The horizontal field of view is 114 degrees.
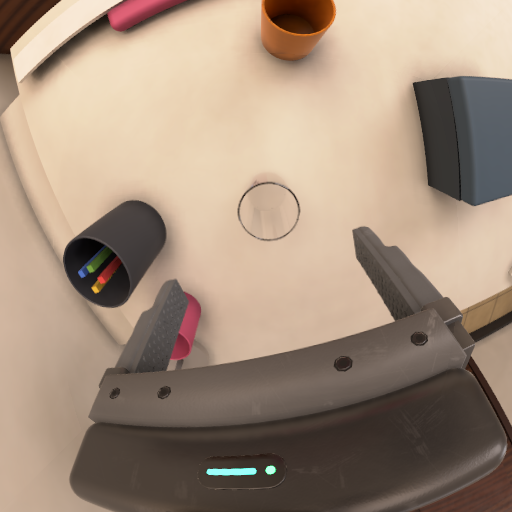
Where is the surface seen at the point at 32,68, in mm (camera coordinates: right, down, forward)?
(-334, -280, 206)

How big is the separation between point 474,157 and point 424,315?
28.6 centimetres

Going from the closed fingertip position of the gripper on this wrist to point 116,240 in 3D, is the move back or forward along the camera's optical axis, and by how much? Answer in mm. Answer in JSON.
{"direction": "forward", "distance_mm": 103}

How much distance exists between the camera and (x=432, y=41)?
0.221m

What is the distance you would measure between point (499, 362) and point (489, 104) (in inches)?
84.87

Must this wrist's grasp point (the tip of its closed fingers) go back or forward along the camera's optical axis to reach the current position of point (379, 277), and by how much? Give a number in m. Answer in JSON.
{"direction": "back", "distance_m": 0.046}

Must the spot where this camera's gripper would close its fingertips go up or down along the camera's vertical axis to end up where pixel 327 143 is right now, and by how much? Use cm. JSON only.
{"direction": "up", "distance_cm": 15.7}

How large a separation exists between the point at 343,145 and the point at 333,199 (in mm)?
79

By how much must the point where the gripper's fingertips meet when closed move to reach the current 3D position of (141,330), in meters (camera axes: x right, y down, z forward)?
(-0.063, 0.030, -0.037)

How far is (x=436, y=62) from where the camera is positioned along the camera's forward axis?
0.237 metres

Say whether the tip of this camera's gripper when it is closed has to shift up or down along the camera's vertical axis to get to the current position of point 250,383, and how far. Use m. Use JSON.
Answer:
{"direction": "down", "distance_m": 0.025}

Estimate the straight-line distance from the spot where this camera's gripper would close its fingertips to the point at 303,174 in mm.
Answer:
224

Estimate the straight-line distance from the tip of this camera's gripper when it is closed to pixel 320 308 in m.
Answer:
0.323

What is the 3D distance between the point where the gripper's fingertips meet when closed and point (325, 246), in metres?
0.255

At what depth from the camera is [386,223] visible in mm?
366

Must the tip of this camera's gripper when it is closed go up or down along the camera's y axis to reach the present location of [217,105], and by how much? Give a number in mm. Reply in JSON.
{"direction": "up", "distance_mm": 201}

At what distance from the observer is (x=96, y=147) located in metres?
0.311

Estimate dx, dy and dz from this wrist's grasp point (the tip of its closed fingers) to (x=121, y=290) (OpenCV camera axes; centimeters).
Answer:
(-18.7, 3.9, 16.0)

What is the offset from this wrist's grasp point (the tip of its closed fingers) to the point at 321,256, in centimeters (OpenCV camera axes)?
(9.7, -0.7, 24.1)

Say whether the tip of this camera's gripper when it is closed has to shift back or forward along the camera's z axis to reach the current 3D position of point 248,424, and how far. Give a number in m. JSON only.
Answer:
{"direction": "back", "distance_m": 0.103}
